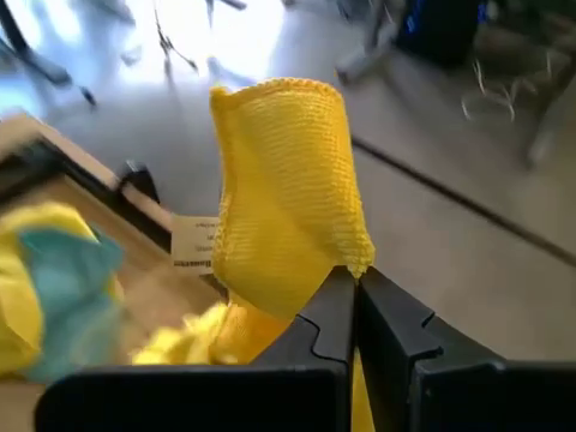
- camera depth of pixel 117,184: 56 cm
- depth reading for pixel 435,100: 232 cm
- depth reading for pixel 402,87: 240 cm
- estimated 3D distance, pixel 217,25 to pixel 365,139: 141 cm
- depth to pixel 51,30: 250 cm
- distance from camera to pixel 217,25: 270 cm
